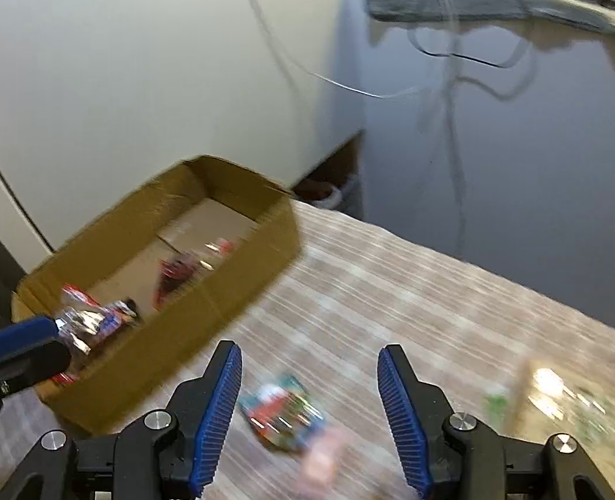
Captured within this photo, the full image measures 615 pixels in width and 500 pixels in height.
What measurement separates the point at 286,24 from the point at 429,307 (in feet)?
1.54

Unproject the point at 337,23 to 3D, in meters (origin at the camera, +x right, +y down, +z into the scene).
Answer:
(0.054, -0.414, 0.563)

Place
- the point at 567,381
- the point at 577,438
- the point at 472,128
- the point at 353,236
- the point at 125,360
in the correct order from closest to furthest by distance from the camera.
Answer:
the point at 577,438 → the point at 567,381 → the point at 125,360 → the point at 353,236 → the point at 472,128

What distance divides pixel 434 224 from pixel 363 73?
0.37 m

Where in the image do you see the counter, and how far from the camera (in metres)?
(421, 301), 0.268 metres

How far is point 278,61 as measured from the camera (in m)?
0.50

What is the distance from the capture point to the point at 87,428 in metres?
0.21

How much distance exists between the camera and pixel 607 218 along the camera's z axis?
47.9 centimetres

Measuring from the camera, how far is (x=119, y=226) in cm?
34.7

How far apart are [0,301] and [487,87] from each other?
33.54 inches

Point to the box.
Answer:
[163,324]

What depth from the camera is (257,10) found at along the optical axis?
43.2 cm

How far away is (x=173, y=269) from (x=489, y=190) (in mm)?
599

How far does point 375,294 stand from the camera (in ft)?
0.92

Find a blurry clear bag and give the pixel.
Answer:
[579, 412]

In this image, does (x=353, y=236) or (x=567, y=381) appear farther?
(x=353, y=236)

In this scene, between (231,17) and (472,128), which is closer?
(231,17)

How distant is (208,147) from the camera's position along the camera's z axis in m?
0.47

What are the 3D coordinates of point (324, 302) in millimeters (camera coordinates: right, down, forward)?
(14, 41, 286)

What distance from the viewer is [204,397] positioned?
0.09 m
